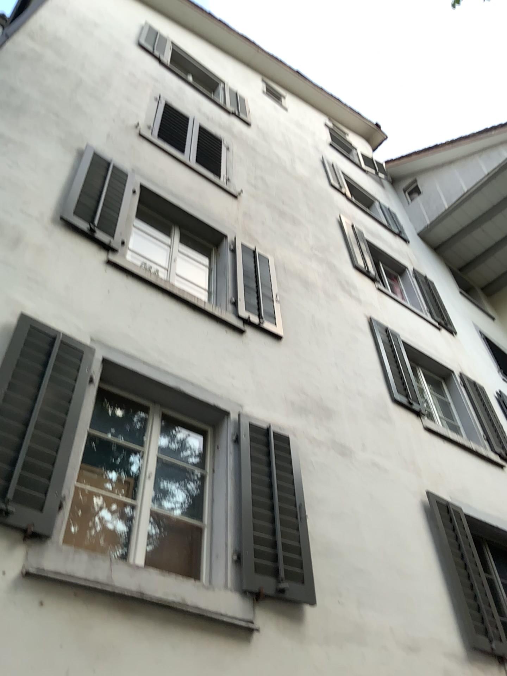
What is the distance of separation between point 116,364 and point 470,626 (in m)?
3.53

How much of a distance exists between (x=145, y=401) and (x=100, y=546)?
1.12 metres

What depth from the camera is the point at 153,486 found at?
12.4 feet

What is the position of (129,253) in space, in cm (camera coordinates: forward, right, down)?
(491, -109, -72)

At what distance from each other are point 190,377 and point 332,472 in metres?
1.46

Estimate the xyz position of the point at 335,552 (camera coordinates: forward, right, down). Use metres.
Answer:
(4.20, 0.60, 1.60)

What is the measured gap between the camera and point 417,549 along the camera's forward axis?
15.9 ft

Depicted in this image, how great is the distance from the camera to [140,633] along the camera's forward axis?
292cm

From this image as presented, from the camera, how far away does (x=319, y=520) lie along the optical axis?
4.29 meters

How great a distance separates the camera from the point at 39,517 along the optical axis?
2.93 metres

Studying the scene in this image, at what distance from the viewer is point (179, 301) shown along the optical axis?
4996 millimetres

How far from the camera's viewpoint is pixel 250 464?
164 inches

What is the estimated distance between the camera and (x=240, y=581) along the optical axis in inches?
138

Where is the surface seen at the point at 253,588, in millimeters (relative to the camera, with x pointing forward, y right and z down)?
(3510, -6, 1569)

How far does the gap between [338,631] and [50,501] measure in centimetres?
208

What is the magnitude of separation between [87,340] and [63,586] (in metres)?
1.66

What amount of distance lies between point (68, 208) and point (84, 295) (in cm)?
97

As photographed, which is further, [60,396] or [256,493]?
[256,493]

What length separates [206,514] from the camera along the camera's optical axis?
3.85 metres
